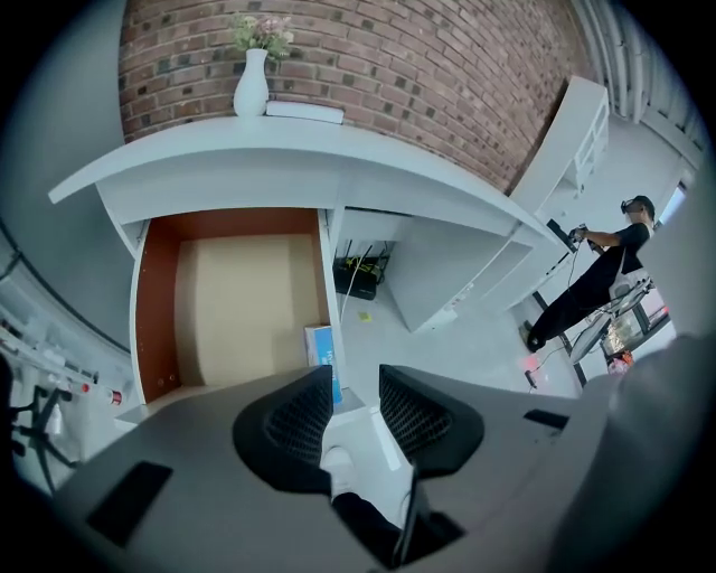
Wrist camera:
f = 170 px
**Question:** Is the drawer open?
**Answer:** Yes, the drawer is open.

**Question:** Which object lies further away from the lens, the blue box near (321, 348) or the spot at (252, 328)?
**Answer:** Of the pair the blue box near (321, 348) and the spot at (252, 328), the one farther out is the spot at (252, 328).

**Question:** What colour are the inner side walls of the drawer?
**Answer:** The inner side walls of the drawer are reddish brown.

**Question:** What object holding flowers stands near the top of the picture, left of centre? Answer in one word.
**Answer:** Vase

